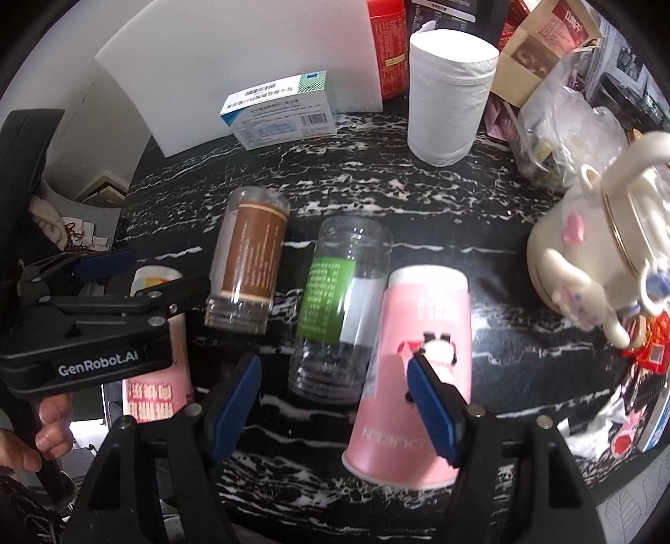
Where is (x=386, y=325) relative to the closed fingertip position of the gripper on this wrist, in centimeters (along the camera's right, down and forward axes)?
(3.3, -1.3, 3.1)

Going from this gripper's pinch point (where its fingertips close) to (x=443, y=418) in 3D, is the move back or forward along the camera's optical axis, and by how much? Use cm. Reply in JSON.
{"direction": "back", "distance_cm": 5.6}

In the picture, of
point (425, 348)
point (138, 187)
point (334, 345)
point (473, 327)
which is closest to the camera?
point (425, 348)

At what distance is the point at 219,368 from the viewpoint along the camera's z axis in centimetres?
23.8

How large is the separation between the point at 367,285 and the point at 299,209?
0.125 metres

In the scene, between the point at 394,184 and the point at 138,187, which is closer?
the point at 394,184

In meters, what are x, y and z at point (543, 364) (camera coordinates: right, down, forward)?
(0.198, 0.071, 0.174)

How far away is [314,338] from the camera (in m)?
0.165

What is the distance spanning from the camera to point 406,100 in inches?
9.98

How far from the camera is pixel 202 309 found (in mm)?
254

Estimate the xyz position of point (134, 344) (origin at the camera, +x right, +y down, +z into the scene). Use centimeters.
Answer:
(-7.9, 2.2, 7.8)

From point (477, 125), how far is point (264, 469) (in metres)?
0.401

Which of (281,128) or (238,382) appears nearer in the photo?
(238,382)

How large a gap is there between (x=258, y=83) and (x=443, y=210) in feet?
0.823

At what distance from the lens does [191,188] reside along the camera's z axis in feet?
0.967

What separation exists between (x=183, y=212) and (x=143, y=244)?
0.088m

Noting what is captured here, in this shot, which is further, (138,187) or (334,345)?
(138,187)

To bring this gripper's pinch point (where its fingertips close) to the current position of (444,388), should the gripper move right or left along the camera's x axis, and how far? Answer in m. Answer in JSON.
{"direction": "right", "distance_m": 0.042}

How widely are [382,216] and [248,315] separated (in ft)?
0.486

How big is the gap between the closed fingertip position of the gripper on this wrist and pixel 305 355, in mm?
43

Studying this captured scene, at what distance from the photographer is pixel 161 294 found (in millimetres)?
101

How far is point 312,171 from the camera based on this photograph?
25.7 cm

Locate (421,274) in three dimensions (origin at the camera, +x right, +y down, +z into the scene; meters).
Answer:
(0.056, -0.009, 0.157)

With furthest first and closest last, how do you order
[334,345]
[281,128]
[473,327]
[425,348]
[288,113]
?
[281,128]
[288,113]
[473,327]
[334,345]
[425,348]

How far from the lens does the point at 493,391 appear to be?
182 millimetres

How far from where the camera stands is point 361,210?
23.7 centimetres
